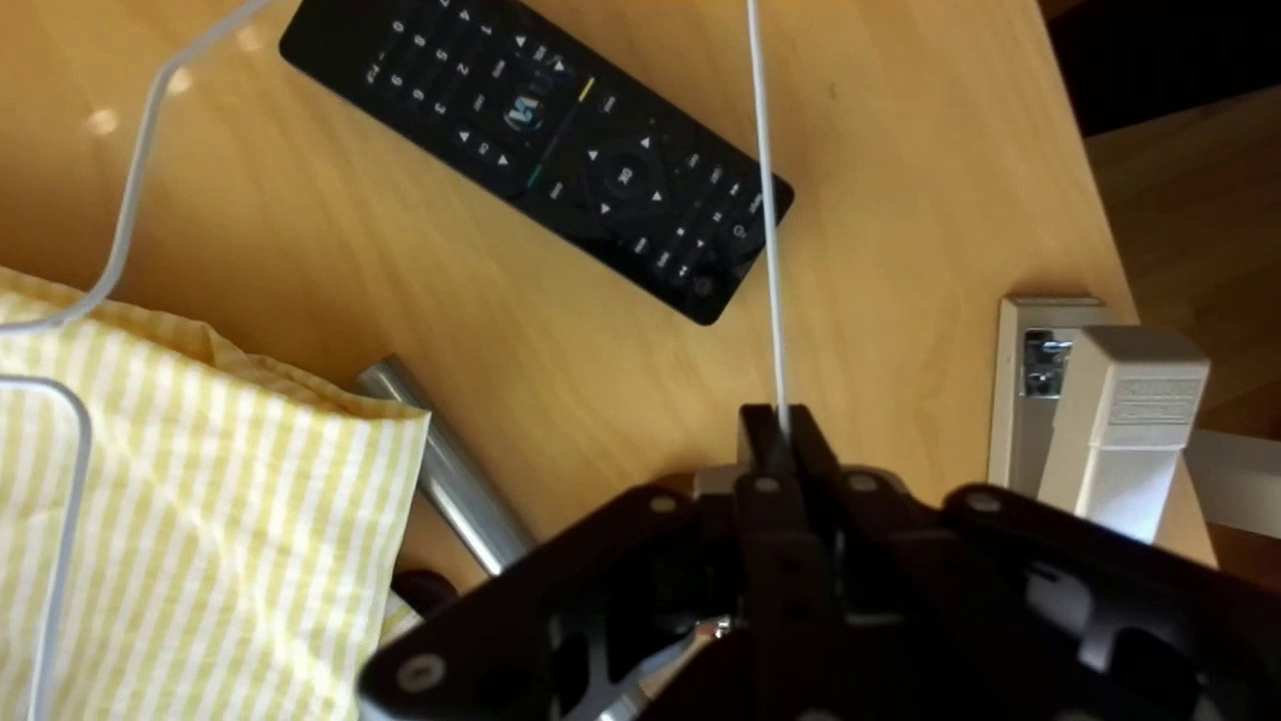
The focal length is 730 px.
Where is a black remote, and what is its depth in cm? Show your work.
Pixel: (561, 150)
Edges: (490, 192), (584, 45)
Apparent size = √((584 − 490)² + (192 − 45)²) = 174 px
Real size ≈ 5.6 cm
Depth = focal length × real size ÷ apparent size = 730 × 5.6 ÷ 174 = 23.5 cm
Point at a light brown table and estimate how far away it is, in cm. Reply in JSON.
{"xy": [900, 250], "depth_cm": 27.2}
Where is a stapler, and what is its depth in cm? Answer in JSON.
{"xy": [1122, 421], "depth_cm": 22.4}
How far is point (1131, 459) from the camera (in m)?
0.228
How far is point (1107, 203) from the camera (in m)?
1.075
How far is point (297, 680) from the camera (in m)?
0.263
